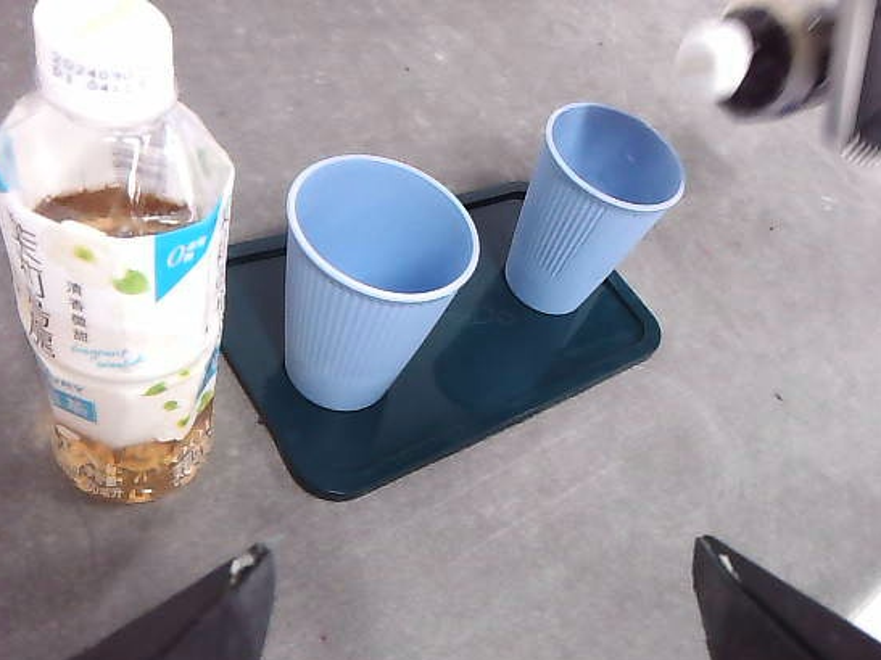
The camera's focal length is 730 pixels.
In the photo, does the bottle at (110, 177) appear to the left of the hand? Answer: Yes.
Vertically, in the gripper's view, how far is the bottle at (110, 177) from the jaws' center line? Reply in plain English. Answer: From the hand camera's perspective, the bottle at (110, 177) is offset from the gripper centerline by 5.5 cm up.
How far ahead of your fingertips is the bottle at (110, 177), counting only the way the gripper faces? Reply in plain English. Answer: In the gripper's forward direction, the gap from the tips to the bottle at (110, 177) measures 9.3 cm.
